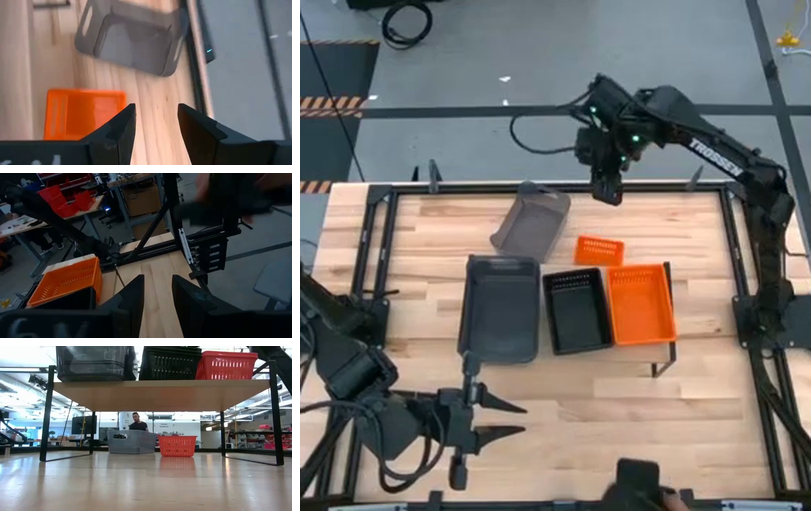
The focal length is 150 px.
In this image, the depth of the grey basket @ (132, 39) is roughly 37.3 cm.
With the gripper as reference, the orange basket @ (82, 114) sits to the left.
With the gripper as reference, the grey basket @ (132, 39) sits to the left.
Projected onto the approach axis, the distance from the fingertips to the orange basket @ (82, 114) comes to 20.4 cm.
